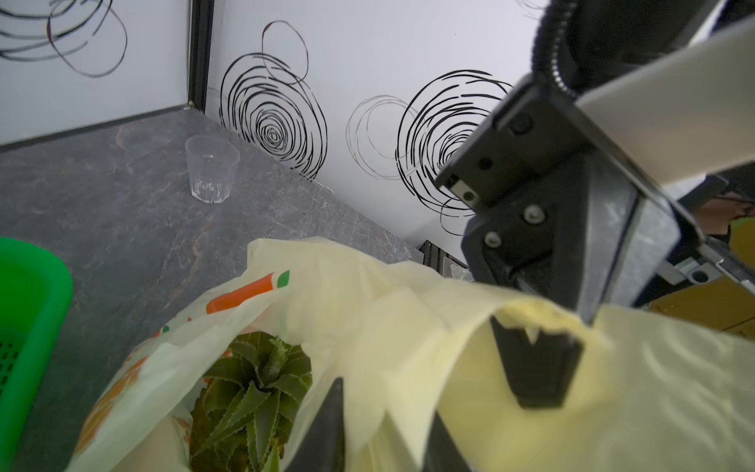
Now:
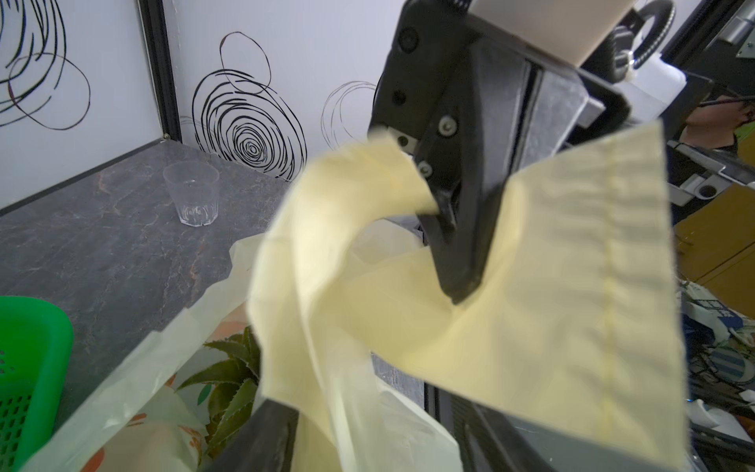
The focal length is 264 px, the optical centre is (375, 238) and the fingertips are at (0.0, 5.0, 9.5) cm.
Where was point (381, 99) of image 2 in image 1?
[466, 159]
